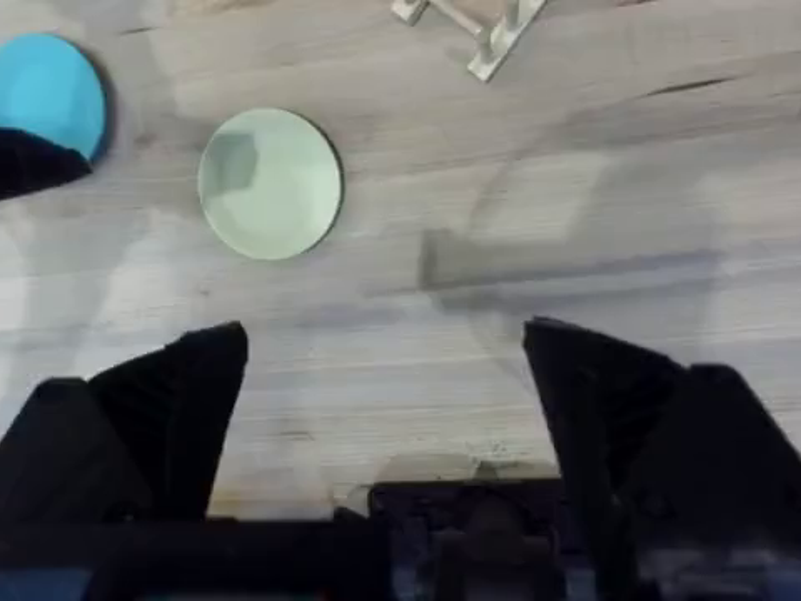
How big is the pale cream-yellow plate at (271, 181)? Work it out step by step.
Actual size ≈ 11.6 cm
Edges: (270, 107), (270, 259)
Apparent size = 259 - 107 = 152 px
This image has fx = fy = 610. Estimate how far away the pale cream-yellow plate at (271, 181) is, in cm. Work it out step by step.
Distance from the camera = focal length × actual size / apparent size = 610 × 11.6 / 152 = 46.6 cm
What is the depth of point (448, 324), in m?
0.47
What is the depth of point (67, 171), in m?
0.30
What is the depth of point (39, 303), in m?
0.53
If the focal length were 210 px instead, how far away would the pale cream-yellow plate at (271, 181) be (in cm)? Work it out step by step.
Distance from the camera = focal length × actual size / apparent size = 210 × 11.6 / 152 = 16.0 cm
